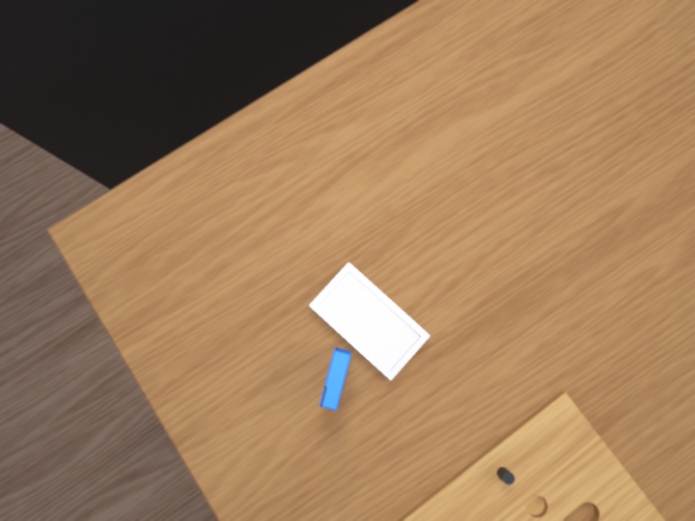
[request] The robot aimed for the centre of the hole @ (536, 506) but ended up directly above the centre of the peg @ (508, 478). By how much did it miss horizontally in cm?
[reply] approx. 3 cm
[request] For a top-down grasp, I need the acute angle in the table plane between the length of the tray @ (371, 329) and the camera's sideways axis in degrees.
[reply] approx. 42°
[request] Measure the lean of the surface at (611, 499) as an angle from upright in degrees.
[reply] approx. 90°
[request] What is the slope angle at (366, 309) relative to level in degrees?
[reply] approx. 0°
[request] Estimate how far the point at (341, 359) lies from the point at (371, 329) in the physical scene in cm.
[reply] approx. 6 cm
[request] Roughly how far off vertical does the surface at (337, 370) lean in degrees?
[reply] approx. 90°
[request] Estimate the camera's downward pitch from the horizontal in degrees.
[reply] approx. 82°
